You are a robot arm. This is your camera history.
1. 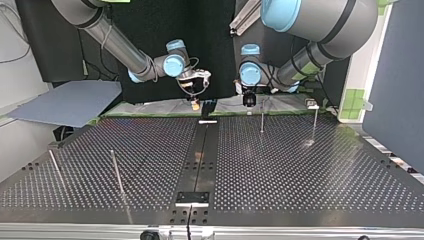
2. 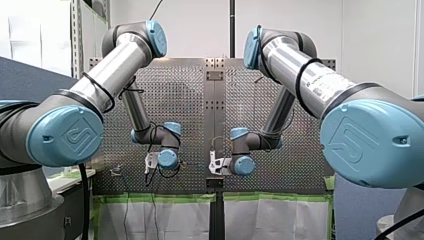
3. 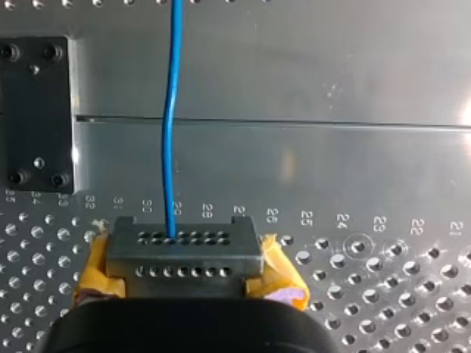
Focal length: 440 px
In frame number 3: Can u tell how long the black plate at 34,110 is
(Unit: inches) 3.8 inches.
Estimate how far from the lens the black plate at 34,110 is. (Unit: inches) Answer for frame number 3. 11.4 inches.
